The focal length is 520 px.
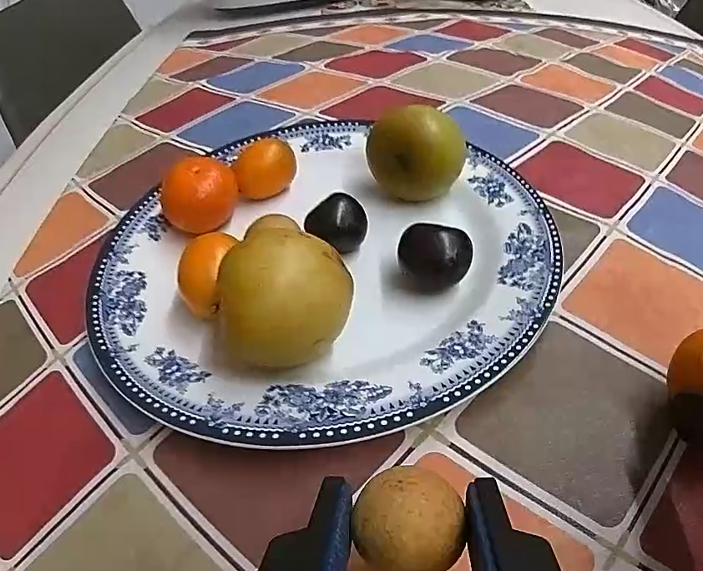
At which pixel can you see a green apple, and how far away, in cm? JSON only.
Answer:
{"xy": [417, 153], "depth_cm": 23.3}

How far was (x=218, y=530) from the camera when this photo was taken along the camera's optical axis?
147 millimetres

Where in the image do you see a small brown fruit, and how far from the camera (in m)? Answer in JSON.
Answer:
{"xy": [408, 524], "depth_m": 0.101}

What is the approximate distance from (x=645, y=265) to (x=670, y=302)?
26mm

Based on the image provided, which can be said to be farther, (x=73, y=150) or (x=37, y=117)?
(x=37, y=117)

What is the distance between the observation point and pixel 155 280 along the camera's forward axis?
8.96 inches

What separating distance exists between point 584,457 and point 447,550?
0.077 meters

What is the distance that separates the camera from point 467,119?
0.333 metres

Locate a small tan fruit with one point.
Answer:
[270, 224]

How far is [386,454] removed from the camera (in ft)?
0.529

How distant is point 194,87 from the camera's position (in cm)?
43.7

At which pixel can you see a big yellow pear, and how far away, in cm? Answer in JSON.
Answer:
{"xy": [285, 301], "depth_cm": 16.3}

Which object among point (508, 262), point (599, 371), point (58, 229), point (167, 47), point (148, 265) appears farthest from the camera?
point (167, 47)

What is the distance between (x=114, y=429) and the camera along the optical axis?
0.178 m

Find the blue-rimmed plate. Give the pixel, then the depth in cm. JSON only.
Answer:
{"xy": [503, 347], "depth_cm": 17.4}

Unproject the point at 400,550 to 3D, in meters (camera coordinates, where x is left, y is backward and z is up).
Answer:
(-0.010, -0.100, -0.057)

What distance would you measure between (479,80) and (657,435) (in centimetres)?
32.3

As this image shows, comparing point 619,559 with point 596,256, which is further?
point 596,256

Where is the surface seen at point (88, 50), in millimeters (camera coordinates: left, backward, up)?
(449, -726, 411)

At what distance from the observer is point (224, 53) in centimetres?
51.1

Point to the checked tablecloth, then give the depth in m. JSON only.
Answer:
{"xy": [682, 289], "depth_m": 0.204}

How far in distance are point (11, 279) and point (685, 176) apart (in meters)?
0.421

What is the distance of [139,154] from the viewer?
0.346 metres
